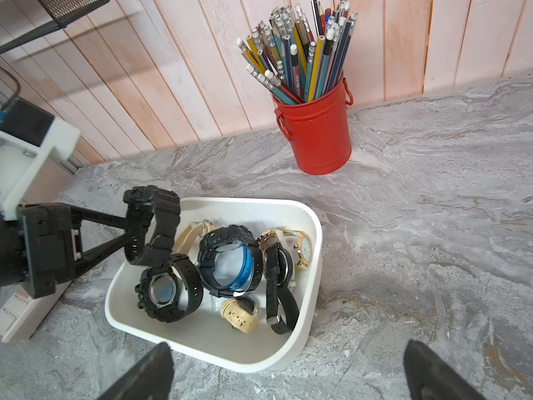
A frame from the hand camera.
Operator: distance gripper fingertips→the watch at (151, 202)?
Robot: 0.236 m
